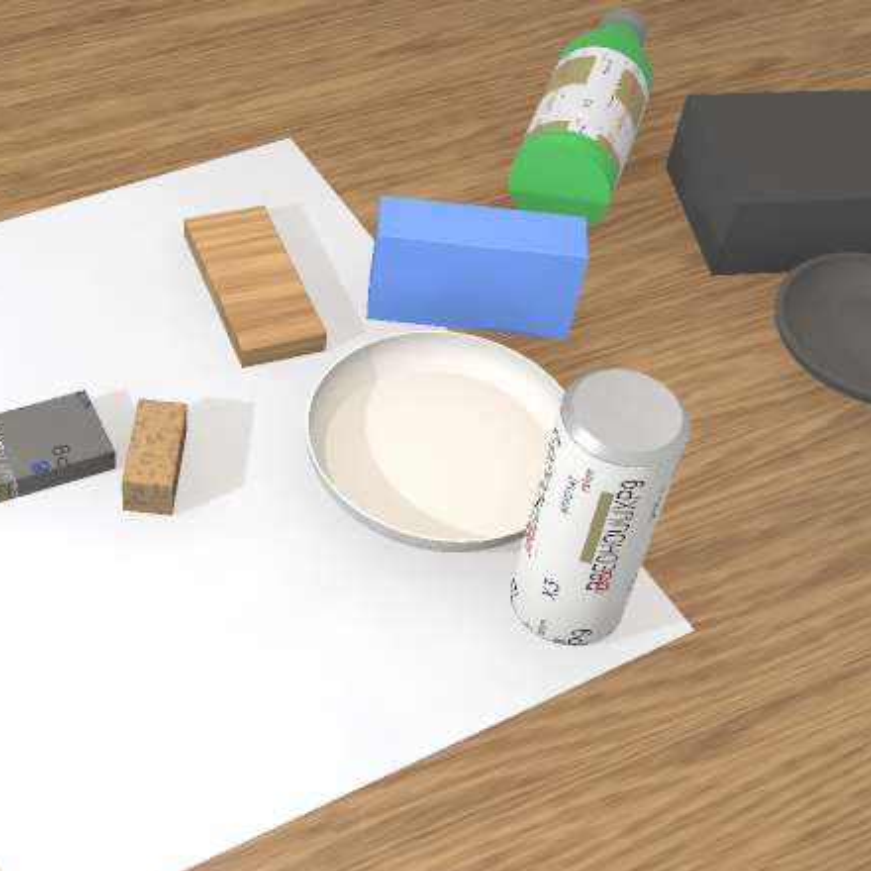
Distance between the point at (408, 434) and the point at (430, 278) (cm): 8.8
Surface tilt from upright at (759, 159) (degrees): 90
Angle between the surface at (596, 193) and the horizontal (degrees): 90
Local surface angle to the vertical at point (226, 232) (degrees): 90
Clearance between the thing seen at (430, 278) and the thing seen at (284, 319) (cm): 2.9
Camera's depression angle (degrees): 48
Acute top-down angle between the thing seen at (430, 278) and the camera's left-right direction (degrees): 1
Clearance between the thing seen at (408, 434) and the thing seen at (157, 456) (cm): 5.8
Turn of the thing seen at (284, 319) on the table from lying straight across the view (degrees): 68
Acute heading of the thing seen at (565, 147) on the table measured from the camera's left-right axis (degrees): 73
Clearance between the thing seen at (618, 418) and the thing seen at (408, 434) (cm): 0.5
